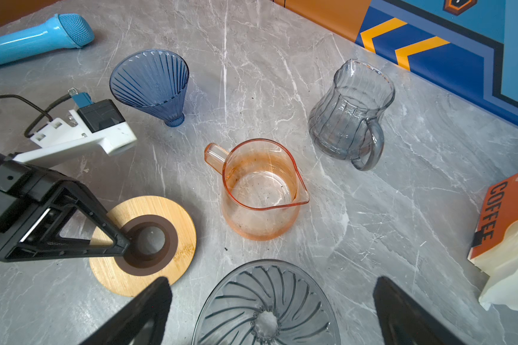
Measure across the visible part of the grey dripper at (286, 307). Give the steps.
True size ≈ 10.1 cm
Endpoints: (202, 307), (332, 307)
Apparent size = 332 - 202 = 130 px
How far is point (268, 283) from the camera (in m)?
0.183
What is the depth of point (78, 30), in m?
0.357
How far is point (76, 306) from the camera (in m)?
0.219
